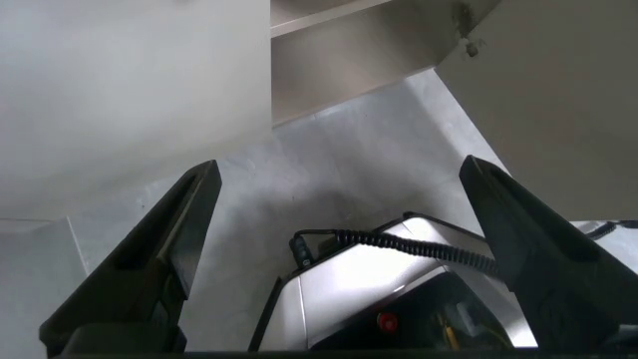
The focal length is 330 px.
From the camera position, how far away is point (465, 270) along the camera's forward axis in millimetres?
500

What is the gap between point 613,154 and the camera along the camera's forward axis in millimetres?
460

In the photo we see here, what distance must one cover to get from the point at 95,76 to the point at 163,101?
8.4 centimetres

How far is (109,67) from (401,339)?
487mm

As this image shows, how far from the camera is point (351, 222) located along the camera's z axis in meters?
0.733

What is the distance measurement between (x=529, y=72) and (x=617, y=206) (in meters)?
0.252

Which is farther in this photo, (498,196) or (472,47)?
(472,47)

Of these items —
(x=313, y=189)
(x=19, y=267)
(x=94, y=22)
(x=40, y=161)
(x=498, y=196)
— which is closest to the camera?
(x=498, y=196)

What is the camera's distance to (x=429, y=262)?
0.497 metres

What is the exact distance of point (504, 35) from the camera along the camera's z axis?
493mm

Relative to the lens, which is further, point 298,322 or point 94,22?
point 298,322

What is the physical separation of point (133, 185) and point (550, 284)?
617 mm

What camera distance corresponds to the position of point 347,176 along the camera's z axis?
2.459 ft

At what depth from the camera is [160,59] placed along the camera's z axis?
279 mm

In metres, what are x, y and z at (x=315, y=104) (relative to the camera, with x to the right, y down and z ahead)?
(-0.004, -0.144, 0.591)

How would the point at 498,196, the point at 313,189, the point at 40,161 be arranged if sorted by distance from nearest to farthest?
the point at 498,196 → the point at 40,161 → the point at 313,189

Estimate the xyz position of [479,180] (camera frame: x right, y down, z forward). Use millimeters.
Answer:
(60, -1, 120)

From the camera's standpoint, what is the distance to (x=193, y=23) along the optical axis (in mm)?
256

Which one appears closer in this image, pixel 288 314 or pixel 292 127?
pixel 288 314

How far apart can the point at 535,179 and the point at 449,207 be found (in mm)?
196

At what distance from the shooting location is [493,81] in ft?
1.847

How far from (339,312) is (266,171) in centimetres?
35.7

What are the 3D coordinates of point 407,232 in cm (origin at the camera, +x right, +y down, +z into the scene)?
(13.6, 7.5, 49.5)
